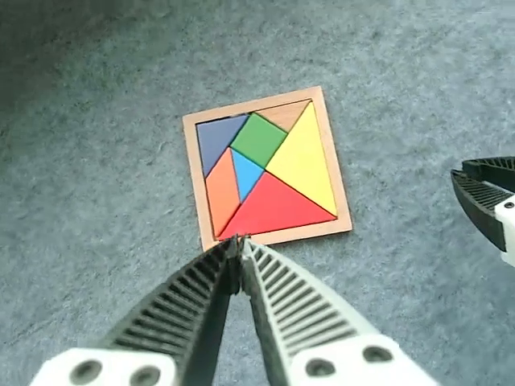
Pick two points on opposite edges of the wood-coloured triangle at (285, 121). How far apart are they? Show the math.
Actual span ≈ 2.3 cm
Opposite edges: (282, 105), (288, 131)
Span in the image = √((288 - 282)² + (131 - 105)²) = 27 px
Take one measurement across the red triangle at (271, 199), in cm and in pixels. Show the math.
Actual span ≈ 4.8 cm
Opposite edges: (267, 172), (277, 229)
Span in the image = √((277 - 267)² + (229 - 172)²) = 58 px
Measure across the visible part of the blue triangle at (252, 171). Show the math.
Actual span ≈ 2.3 cm
Opposite edges: (236, 175), (263, 170)
Span in the image = √((263 - 236)² + (175 - 170)²) = 27 px
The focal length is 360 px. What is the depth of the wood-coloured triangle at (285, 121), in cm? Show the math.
Depth = focal length × actual span / span in the image = 360 × 2.3 / 27 = 30.7 cm
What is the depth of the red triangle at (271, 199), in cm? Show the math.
Depth = focal length × actual span / span in the image = 360 × 4.8 / 58 = 29.8 cm
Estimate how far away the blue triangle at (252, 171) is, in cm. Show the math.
Depth = focal length × actual span / span in the image = 360 × 2.3 / 27 = 30.7 cm
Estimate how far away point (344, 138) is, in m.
0.301
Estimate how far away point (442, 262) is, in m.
0.276
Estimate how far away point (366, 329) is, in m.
0.083
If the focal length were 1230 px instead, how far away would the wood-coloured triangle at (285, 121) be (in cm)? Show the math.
Depth = focal length × actual span / span in the image = 1230 × 2.3 / 27 = 104.8 cm
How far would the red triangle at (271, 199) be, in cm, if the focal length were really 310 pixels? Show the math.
Depth = focal length × actual span / span in the image = 310 × 4.8 / 58 = 25.7 cm
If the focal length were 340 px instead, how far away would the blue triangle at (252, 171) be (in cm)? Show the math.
Depth = focal length × actual span / span in the image = 340 × 2.3 / 27 = 29.0 cm
